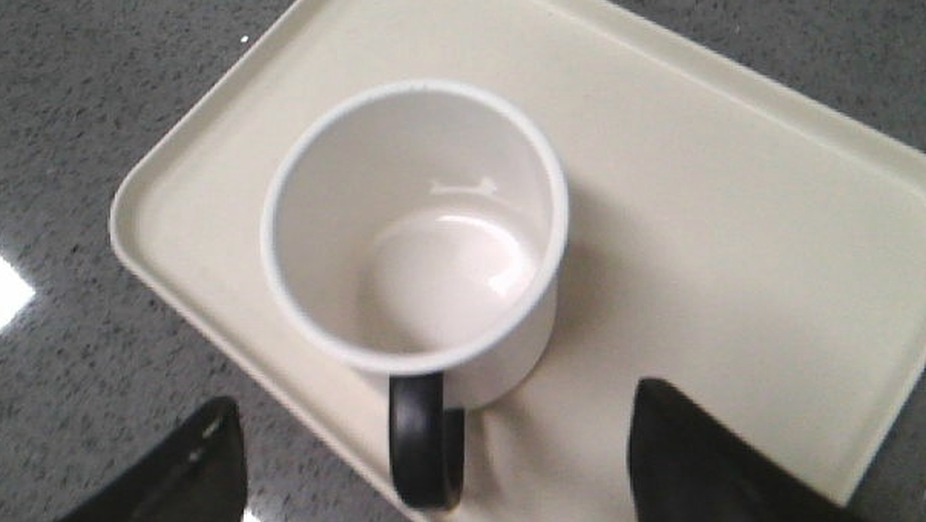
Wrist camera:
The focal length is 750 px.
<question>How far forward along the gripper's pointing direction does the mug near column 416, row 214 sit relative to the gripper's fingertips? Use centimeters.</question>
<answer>It's 20.5 centimeters.</answer>
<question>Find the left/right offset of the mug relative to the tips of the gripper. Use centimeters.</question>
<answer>1.1 centimeters to the left.</answer>
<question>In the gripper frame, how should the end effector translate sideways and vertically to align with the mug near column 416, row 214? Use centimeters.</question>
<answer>You'd move 1.1 centimeters to the left and 3.2 centimeters down.</answer>
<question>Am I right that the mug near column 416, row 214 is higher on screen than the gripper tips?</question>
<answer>Yes.</answer>
